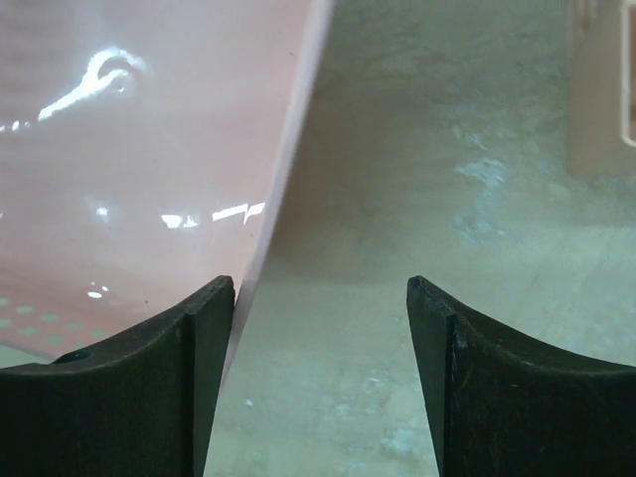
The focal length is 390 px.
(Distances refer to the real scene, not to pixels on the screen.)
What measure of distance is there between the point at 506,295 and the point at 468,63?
0.16 metres

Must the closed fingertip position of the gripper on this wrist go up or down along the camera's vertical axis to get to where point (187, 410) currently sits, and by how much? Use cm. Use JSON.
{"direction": "down", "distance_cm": 2.6}

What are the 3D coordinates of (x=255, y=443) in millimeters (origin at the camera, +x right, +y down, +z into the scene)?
(-57, 166, 323)

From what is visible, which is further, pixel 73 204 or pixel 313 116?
pixel 313 116

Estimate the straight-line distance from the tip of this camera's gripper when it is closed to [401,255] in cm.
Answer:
14.8

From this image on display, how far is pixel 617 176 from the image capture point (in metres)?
0.24

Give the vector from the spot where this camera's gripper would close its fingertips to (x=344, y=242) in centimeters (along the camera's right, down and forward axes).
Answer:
(1.6, -1.6, 14.9)

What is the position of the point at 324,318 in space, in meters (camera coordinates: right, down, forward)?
(0.000, 0.058, 0.304)

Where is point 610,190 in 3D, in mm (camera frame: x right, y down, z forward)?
(182, -34, 245)

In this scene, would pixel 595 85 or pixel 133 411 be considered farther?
pixel 595 85

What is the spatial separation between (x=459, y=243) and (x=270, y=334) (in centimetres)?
16.3

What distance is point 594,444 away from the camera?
0.170ft

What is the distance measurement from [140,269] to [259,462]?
19.2 cm

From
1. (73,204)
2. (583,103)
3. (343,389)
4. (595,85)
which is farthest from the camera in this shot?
(343,389)

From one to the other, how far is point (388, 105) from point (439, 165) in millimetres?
59

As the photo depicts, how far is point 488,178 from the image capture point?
26.7 centimetres

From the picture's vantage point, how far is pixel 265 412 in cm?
32.0

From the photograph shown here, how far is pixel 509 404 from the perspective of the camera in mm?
69

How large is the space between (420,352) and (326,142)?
209 millimetres

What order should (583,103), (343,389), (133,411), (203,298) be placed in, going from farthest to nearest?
(343,389) → (583,103) → (203,298) → (133,411)

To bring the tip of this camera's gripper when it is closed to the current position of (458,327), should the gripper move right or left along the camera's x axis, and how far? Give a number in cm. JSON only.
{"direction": "right", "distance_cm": 3.4}

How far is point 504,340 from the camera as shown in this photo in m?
0.09

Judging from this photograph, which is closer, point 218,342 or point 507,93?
point 218,342

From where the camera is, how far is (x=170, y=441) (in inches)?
3.40

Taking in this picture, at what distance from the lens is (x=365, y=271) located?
0.29 meters

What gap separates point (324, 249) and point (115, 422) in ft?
0.80

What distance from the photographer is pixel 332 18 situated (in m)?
0.30
